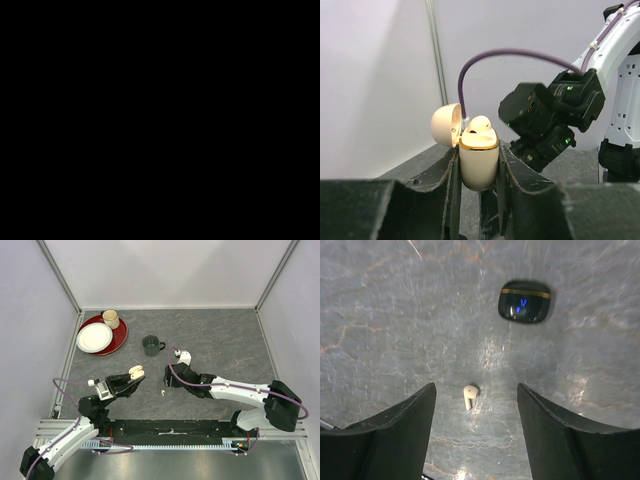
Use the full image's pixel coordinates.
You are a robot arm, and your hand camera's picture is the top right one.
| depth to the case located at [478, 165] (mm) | 101 |
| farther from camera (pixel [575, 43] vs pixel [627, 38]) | pixel [575, 43] |
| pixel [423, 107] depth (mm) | 943 |
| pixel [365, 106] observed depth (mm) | 699 |
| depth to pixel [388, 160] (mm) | 791 |
